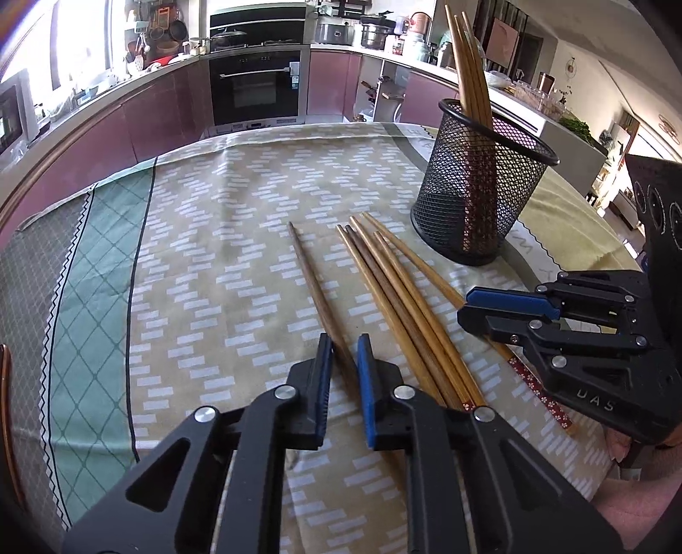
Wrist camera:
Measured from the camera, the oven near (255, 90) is 66.9 inches away.
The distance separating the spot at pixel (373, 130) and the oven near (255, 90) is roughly 83.2 inches.
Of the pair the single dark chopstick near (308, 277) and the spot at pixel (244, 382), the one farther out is the single dark chopstick near (308, 277).
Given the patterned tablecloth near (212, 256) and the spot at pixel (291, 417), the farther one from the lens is the patterned tablecloth near (212, 256).
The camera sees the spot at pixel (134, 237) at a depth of 6.3 inches.
